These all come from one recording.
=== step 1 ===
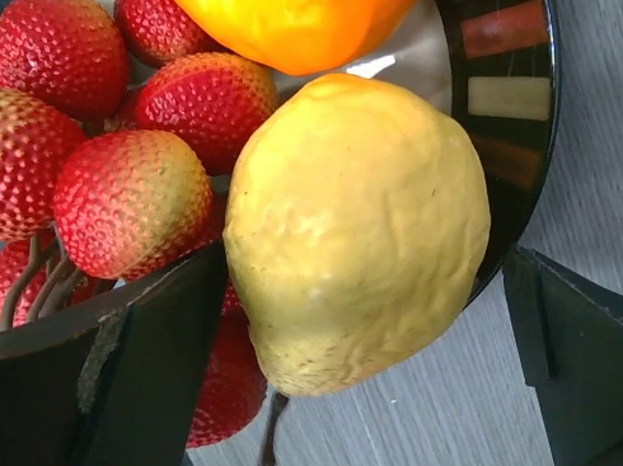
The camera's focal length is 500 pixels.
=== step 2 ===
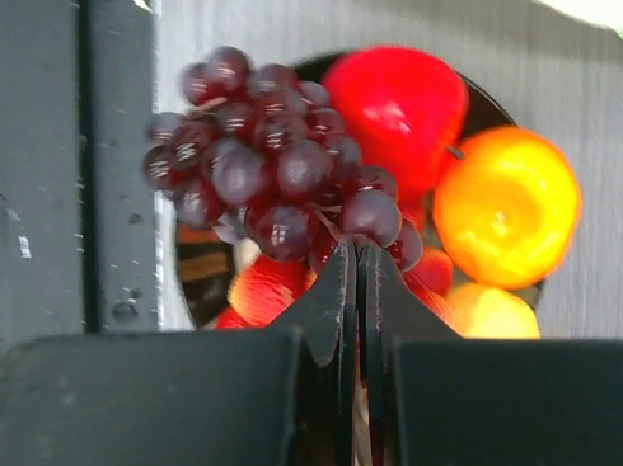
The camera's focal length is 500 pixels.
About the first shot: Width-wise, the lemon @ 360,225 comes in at 6.9 centimetres.
